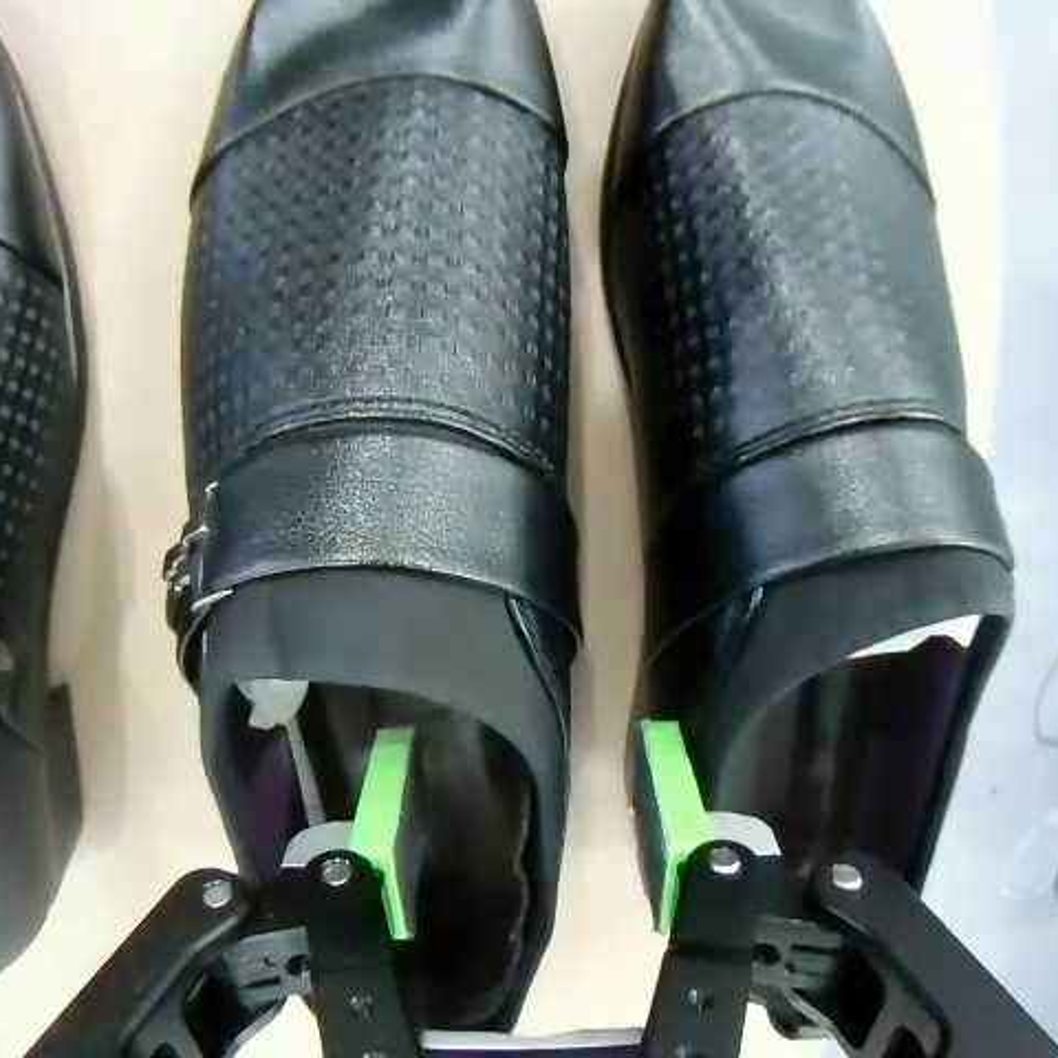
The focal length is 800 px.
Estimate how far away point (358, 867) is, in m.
0.101
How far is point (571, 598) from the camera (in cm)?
13.9
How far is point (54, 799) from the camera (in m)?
0.190
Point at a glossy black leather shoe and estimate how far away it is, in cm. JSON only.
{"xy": [371, 567], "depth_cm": 11.8}
